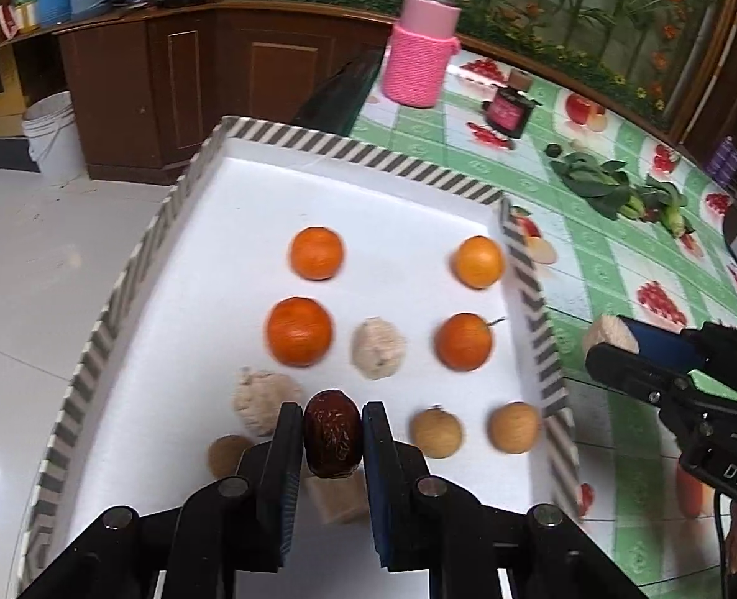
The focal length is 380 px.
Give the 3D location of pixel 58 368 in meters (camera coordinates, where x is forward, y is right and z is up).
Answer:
(0.820, -0.880, -0.190)

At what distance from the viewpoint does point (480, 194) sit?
0.285m

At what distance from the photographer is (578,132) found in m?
0.541

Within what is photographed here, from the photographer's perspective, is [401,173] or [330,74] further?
[330,74]

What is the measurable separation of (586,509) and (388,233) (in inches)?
8.69

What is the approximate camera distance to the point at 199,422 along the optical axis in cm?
15.1

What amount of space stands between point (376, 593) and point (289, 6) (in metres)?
1.362

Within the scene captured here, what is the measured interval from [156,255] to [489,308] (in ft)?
0.669

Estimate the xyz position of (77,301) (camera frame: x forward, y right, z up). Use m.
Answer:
(0.963, -0.916, 0.005)

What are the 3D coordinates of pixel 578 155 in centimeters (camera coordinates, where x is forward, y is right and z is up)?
(43.7, 28.7, 19.5)

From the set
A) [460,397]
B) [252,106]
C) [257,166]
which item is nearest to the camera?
[460,397]

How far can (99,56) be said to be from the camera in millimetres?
885

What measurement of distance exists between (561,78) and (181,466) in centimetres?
144.4

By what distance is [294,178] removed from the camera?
10.60 inches

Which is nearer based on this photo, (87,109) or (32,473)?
(32,473)

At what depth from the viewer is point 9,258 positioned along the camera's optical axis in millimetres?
973

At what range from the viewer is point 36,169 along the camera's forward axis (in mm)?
1250

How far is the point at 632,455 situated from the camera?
20.2 centimetres

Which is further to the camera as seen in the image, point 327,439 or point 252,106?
point 252,106

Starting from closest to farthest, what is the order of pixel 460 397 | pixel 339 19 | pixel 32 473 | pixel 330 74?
pixel 460 397 < pixel 32 473 < pixel 339 19 < pixel 330 74

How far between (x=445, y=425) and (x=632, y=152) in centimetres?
67.3

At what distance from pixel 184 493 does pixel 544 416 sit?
0.596 feet

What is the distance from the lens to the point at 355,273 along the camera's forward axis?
9.10 inches
